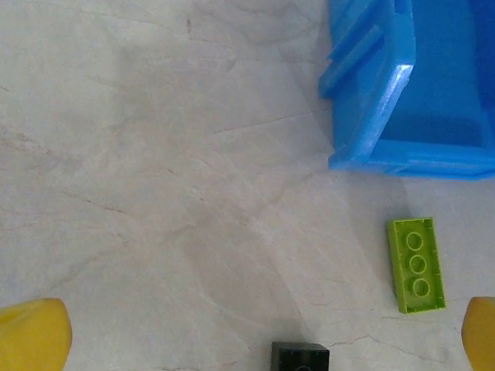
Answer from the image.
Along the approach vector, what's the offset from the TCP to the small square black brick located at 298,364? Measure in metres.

0.091 m.

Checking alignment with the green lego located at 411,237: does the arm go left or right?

Right.

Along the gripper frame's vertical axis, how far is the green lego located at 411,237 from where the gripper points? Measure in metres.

0.093 m down.

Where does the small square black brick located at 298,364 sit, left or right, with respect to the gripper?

Right.

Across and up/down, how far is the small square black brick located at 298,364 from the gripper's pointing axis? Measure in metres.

0.021 m right; 0.134 m down.

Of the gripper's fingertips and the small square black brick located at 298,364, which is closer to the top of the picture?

The gripper's fingertips.

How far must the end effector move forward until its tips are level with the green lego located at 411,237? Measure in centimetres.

16.2 cm.

